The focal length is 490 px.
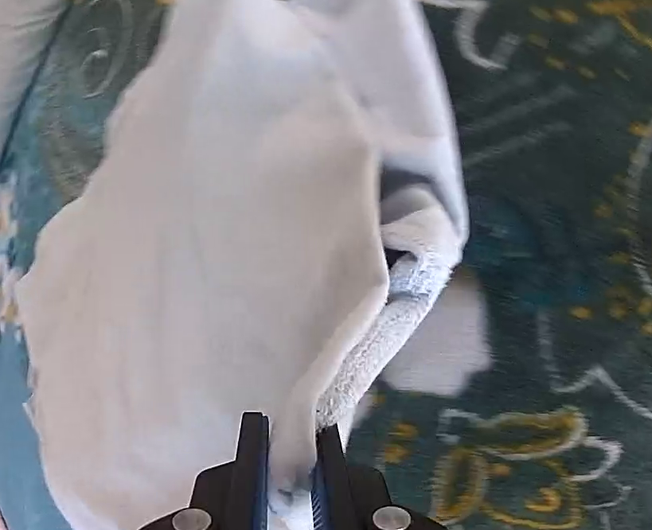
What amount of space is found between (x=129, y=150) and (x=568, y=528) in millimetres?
291

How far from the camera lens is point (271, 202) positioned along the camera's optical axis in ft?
0.679

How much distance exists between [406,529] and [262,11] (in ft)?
0.690

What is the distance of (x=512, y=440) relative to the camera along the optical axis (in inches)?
6.78

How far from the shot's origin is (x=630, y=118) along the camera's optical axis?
0.141 m

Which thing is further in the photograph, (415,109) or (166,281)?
(166,281)

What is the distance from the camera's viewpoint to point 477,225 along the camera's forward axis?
177mm

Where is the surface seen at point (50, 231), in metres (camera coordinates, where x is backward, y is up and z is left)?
(-0.324, 0.028, 0.204)

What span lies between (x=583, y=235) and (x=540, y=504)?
10.6 centimetres

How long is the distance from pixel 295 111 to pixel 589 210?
0.404 ft

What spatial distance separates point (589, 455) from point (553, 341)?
47 millimetres

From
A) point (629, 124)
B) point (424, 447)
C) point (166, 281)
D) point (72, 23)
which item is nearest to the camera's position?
point (629, 124)

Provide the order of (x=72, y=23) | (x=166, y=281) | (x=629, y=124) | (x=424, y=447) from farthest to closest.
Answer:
(x=72, y=23) → (x=166, y=281) → (x=424, y=447) → (x=629, y=124)

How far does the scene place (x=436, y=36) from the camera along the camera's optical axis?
178mm

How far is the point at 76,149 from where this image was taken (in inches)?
13.06

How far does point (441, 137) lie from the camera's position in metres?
0.169

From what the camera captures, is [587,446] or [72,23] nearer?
[587,446]

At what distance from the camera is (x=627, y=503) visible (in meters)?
0.146

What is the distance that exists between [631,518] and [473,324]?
0.104m

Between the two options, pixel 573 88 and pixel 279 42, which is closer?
pixel 573 88

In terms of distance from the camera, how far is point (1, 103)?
1.226 ft

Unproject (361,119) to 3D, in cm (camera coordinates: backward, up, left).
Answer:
(-18.5, 5.7, -1.4)

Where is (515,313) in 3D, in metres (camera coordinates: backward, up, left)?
(-0.172, -0.017, -0.071)
